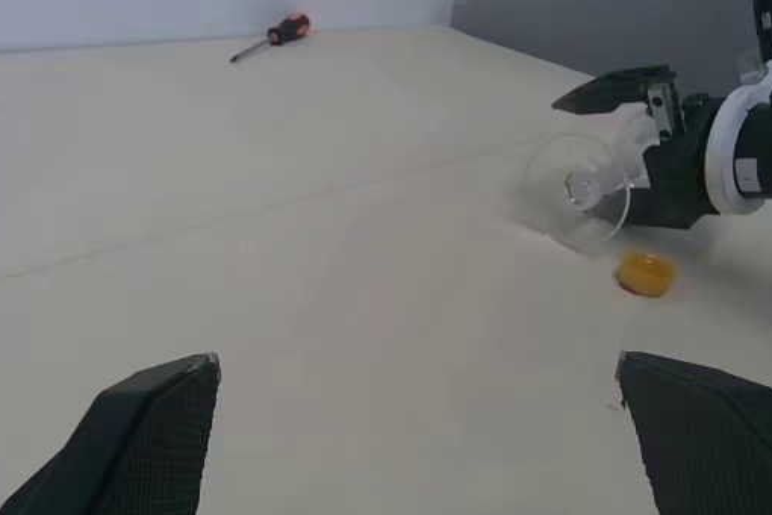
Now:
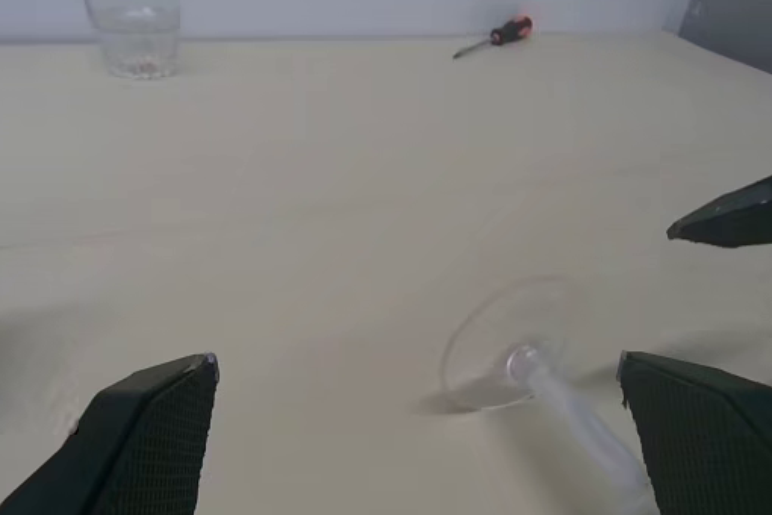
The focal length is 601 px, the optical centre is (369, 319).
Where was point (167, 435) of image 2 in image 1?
on the gripper
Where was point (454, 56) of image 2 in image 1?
[233, 60]
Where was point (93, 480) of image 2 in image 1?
on the gripper
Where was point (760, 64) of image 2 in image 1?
[528, 49]
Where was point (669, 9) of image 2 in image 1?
[439, 2]
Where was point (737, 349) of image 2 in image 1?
[572, 343]
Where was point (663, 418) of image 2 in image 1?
on the gripper
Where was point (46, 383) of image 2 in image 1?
out of view
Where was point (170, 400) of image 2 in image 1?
on the gripper
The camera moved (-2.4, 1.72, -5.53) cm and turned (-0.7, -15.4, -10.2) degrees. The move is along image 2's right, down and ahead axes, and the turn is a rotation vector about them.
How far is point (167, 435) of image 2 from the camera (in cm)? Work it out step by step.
In image 1: it moves with the camera, so can't triangulate
Depth by eye ≈ 8.0 cm
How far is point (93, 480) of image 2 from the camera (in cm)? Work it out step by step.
In image 1: it moves with the camera, so can't triangulate
Depth by eye ≈ 6.3 cm
